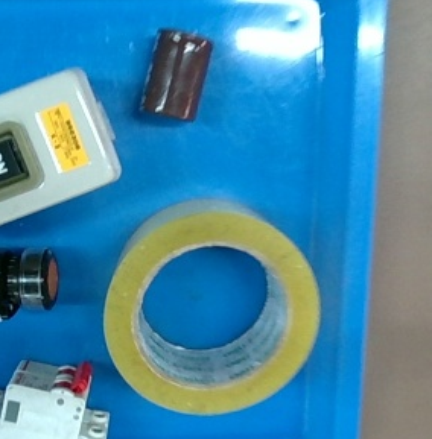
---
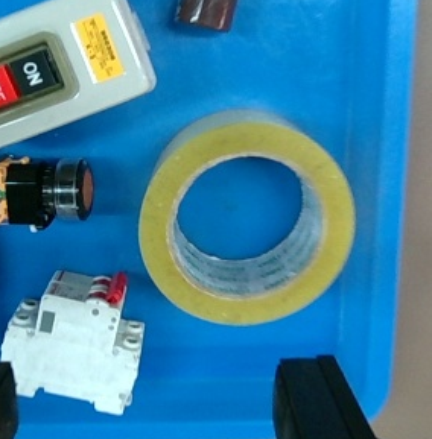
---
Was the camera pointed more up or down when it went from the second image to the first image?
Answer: up
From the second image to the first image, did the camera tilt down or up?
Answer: up
